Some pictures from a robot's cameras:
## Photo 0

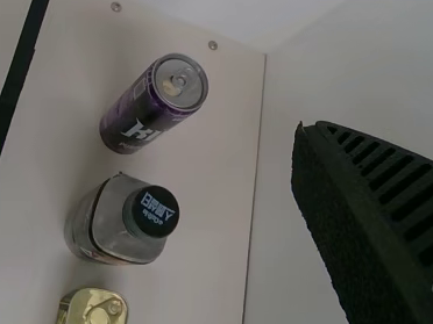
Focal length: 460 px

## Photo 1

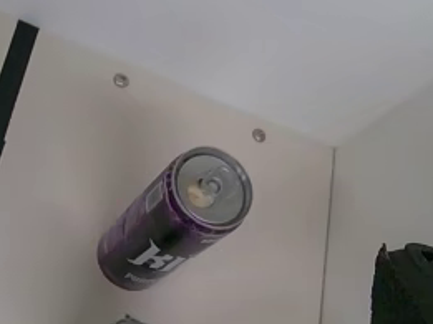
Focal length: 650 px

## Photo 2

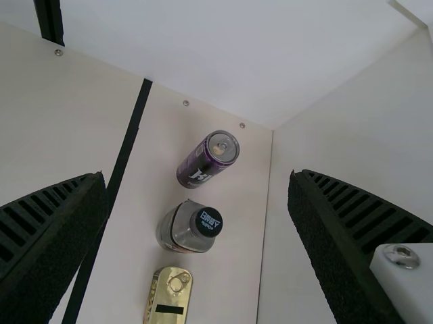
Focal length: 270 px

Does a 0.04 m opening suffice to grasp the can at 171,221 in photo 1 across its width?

no

